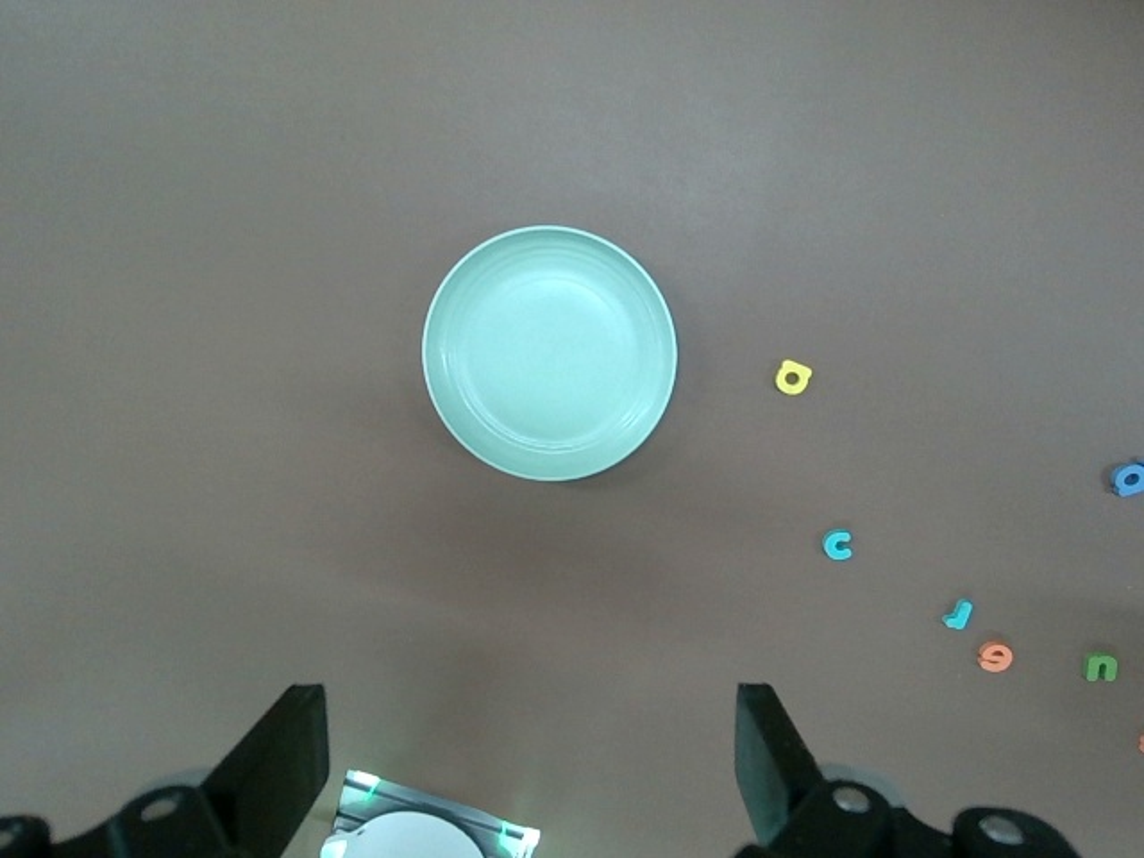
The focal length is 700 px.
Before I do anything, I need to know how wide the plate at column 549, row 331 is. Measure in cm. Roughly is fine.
20cm

